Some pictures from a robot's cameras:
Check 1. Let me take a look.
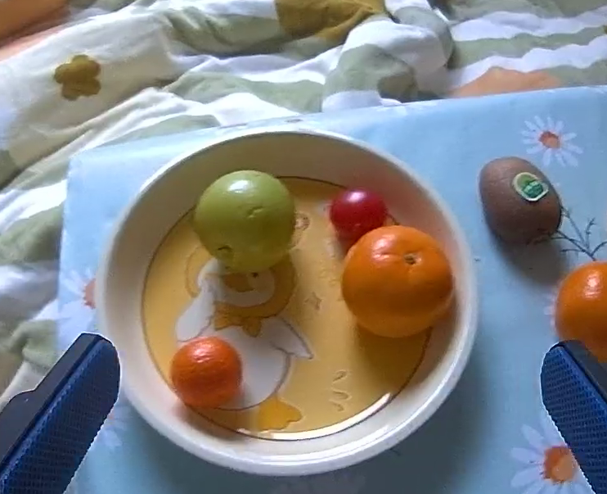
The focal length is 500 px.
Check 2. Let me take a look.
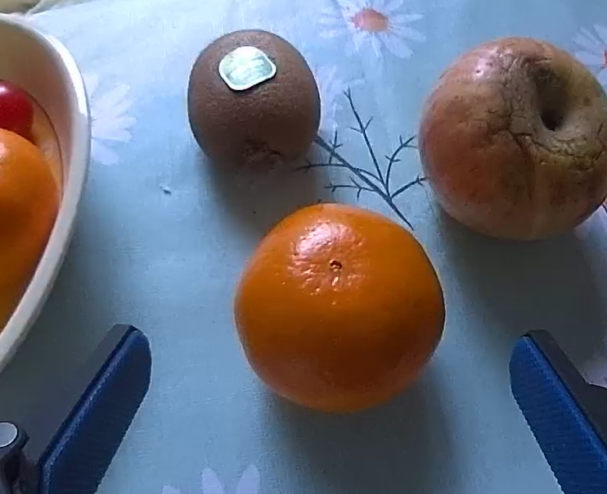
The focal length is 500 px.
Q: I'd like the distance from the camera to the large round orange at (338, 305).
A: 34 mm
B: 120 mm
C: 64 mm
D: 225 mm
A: B
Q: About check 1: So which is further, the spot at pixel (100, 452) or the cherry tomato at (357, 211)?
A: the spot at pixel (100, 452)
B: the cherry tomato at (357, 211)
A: B
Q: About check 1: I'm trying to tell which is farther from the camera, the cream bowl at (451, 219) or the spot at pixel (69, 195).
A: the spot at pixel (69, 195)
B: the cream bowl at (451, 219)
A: A
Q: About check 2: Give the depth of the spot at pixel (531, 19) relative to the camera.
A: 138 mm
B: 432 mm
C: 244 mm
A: C
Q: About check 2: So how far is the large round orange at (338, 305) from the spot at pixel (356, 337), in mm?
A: 9 mm
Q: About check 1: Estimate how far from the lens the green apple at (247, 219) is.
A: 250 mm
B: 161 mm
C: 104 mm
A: A
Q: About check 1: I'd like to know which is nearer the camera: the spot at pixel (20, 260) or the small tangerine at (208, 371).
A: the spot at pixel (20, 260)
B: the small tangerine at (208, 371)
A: B
